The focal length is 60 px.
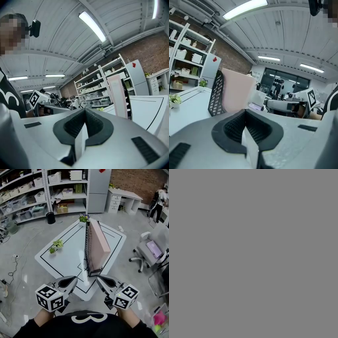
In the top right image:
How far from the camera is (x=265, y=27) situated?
149.6 cm

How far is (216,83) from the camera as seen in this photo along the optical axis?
331mm

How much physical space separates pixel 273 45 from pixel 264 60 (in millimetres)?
2078

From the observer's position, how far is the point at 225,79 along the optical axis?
0.308 meters

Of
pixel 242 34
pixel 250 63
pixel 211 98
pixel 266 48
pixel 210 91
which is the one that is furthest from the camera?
pixel 250 63

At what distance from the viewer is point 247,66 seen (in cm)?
462.6

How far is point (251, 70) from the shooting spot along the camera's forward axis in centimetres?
489.6

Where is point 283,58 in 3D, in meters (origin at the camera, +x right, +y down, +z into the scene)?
(1.751, -1.452, 3.068)

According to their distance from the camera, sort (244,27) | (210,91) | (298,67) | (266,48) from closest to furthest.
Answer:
(210,91), (244,27), (266,48), (298,67)

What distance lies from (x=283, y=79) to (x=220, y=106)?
4778 millimetres

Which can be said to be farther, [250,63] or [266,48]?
[250,63]

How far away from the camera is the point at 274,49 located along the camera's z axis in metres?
2.572

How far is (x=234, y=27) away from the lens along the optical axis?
5.524 feet

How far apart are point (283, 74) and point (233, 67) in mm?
3717

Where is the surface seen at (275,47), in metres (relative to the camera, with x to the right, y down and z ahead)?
(1.066, -1.695, 2.417)

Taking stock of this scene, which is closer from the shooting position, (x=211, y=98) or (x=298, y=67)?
(x=211, y=98)

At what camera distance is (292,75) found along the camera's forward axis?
410.0cm

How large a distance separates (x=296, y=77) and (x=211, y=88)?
5.273 m

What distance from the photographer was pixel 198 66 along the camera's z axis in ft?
5.228

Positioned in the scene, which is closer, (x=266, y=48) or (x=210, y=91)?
(x=210, y=91)

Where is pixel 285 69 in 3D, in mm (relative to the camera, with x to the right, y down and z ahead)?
(2367, -1048, 4073)

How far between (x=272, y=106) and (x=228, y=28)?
313.2cm

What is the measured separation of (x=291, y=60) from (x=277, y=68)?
148.9 centimetres
